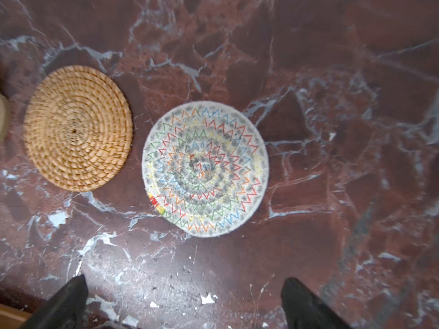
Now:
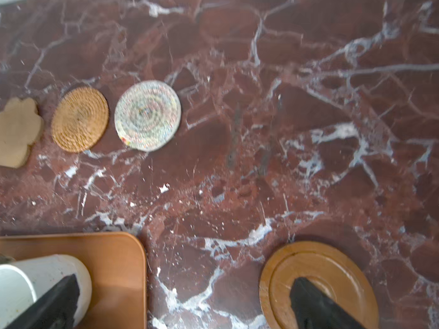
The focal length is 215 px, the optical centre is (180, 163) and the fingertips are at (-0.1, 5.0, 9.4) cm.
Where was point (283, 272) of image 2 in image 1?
out of view
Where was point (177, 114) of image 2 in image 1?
[259, 190]
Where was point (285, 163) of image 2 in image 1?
out of view
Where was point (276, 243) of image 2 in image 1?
out of view
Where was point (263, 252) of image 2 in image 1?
out of view
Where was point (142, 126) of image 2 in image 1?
[192, 189]
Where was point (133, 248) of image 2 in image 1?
out of view
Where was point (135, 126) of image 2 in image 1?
[179, 184]
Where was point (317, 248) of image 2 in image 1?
out of view
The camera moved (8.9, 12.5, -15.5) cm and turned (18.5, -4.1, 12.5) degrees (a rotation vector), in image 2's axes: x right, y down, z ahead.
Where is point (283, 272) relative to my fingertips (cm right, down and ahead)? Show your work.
In image 1: out of view, so can't triangulate
Estimated depth ≈ 23.8 cm
Right of the camera ≈ 11.4 cm
Down from the camera ≈ 11.3 cm
From the fingertips = (right, down, depth) - fingertips = (11.4, 11.3, 23.8) - (-0.1, 5.0, 9.4) = (11.5, 6.3, 14.4) cm
Between the fingers? no
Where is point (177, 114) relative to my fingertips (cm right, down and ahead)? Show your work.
In image 1: (259, 190)
Lens distortion: small
Corrected for the turn = (259, 190) rotated by (-18.5, 4.1, -12.5) degrees = (297, 245)
Shift in y = 245 - 114 = 131 px
Pixels from centre = 245 - 163 = 82 px
Depth = (focal length * move down - pixels from centre * move ahead) / shift = (215 * 12.5 - 82 * (-15.5)) / 131 = (2687.5 - (-1271)) / 131 = 3958.5 / 131 = 30.2 cm
Right of the camera ≈ -0.5 cm
Down from the camera ≈ -6.5 cm
From the fingertips = (right, down, depth) - fingertips = (-0.5, -6.5, 30.2) - (-0.1, 5.0, 9.4) = (-0.4, -11.5, 20.8) cm
Between the fingers? no
